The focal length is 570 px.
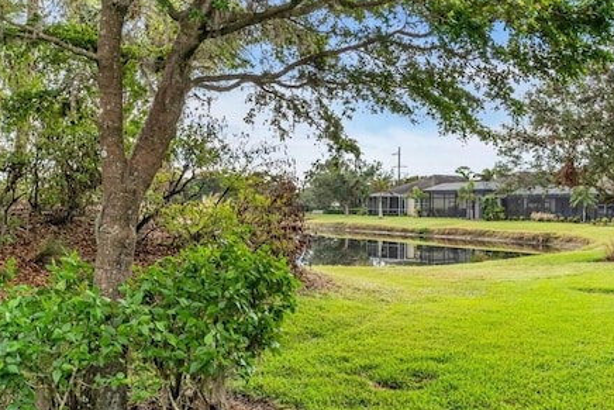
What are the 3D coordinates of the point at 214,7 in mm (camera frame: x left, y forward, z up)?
(523, 3283, 1126)

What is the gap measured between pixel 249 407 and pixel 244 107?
2799 millimetres

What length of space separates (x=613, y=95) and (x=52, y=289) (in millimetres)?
17196

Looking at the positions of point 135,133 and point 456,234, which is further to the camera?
point 456,234

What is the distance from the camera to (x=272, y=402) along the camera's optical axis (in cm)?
407

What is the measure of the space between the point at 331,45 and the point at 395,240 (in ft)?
84.1

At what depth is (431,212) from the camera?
157 feet

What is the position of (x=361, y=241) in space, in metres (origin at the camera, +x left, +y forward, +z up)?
(-2.75, 28.74, -1.83)

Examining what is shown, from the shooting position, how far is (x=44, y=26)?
4.98 meters

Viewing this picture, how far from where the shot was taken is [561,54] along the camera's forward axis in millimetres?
3493

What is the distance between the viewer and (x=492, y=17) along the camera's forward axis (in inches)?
134

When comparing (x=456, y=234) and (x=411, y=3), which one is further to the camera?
(x=456, y=234)

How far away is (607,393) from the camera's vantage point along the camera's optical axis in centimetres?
399

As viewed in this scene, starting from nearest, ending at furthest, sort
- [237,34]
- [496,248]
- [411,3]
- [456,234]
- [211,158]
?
[411,3] → [237,34] → [211,158] → [496,248] → [456,234]

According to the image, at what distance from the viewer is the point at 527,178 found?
19.7m

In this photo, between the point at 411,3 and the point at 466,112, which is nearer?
the point at 411,3

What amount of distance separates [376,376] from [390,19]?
2.84 metres

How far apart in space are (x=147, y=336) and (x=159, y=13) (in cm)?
291

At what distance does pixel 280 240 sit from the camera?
8.58 meters

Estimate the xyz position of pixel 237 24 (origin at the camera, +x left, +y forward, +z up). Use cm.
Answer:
(43, 355, 112)

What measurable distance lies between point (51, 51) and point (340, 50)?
2.48 metres

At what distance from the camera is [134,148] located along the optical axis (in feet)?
11.9

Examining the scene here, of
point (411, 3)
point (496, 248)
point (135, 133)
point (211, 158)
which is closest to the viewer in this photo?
point (411, 3)
